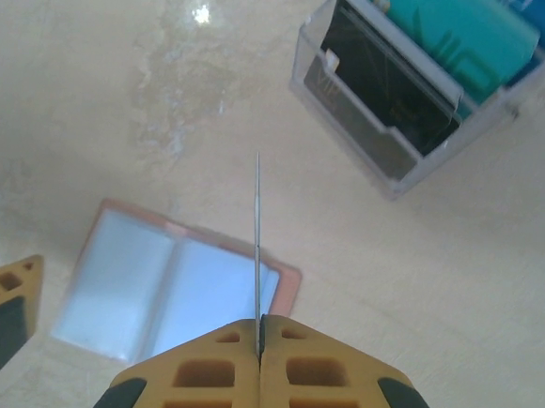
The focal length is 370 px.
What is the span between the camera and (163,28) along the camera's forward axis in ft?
0.940

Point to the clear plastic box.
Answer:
(385, 172)

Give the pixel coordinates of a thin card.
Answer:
[256, 233]

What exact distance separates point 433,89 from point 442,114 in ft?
0.042

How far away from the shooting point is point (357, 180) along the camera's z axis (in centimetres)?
23.4

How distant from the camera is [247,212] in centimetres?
24.9

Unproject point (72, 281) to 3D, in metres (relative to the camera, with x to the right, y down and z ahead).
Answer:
(-0.152, 0.059, 0.275)

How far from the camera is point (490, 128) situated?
0.721ft

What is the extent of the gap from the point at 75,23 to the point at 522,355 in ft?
1.309

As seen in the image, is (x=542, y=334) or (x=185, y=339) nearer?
(x=542, y=334)

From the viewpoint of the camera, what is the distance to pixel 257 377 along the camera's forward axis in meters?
0.064

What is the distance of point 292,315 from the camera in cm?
23.2

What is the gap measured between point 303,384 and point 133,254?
21.5 cm

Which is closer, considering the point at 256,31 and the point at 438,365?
the point at 438,365

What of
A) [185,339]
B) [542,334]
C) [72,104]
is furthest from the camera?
[72,104]

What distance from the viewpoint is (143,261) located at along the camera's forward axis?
0.258m

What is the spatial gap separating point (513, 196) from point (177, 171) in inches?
8.39

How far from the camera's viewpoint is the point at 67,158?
292 millimetres

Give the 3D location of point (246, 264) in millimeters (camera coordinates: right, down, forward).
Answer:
(-16, 38, 233)
